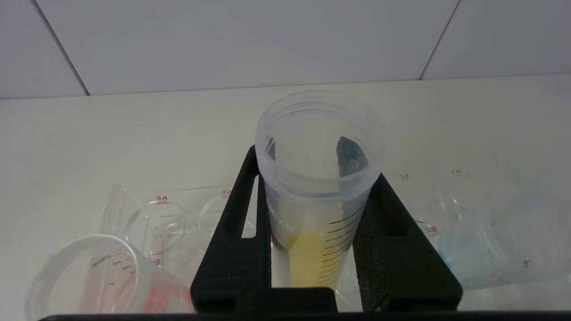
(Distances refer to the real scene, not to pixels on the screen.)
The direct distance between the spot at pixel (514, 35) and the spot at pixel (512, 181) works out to 7 inches.
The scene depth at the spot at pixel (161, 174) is 10 inches.
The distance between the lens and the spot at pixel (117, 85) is 12 inches.
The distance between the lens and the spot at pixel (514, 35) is 13 inches.
